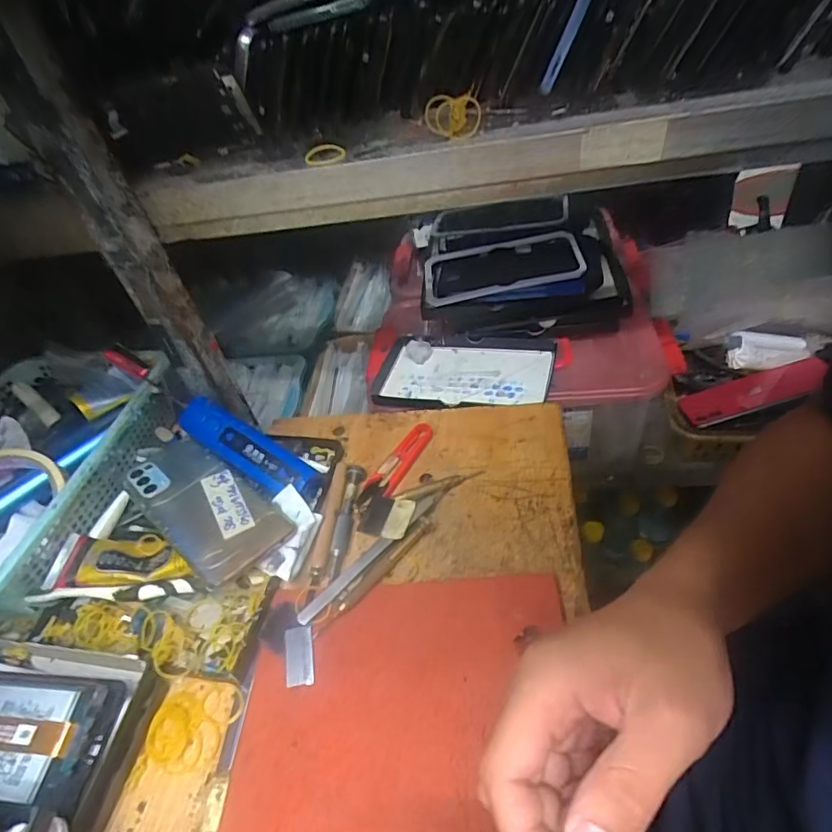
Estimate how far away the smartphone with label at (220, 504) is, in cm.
41.9
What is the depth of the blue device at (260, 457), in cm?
44.1
